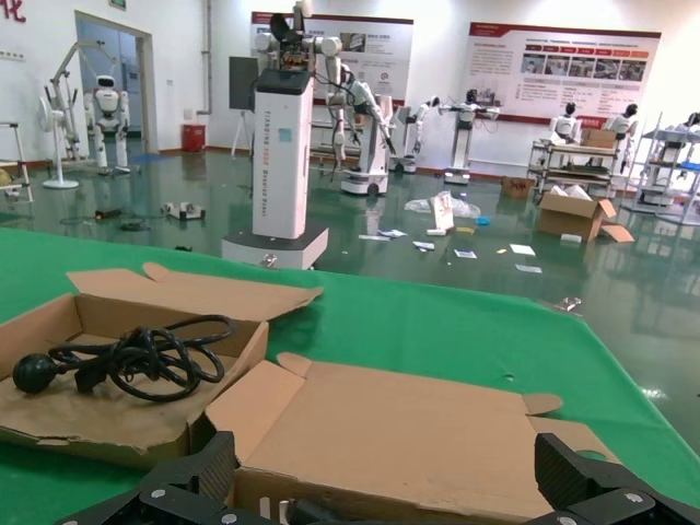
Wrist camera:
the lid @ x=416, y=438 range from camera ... 36.6 cm
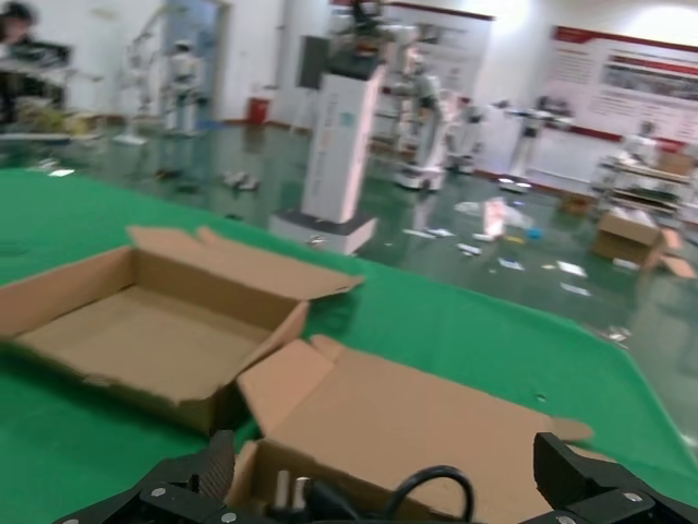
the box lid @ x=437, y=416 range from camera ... 40.4 cm
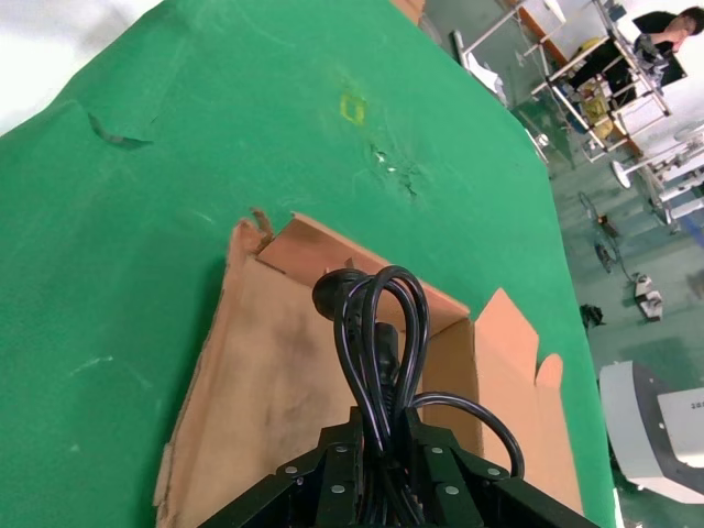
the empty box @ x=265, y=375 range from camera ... 27.5 cm
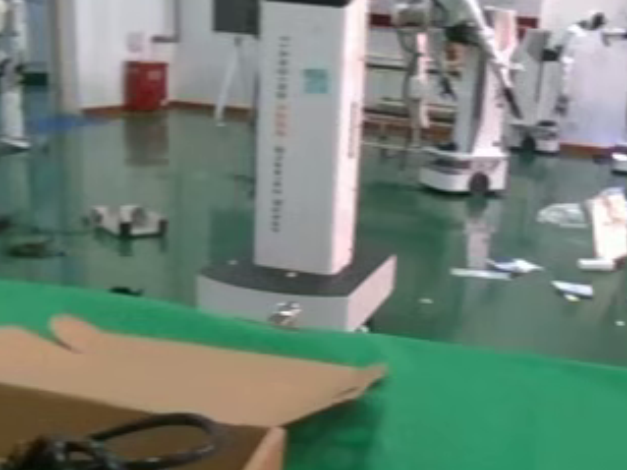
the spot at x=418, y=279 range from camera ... 362.6 cm
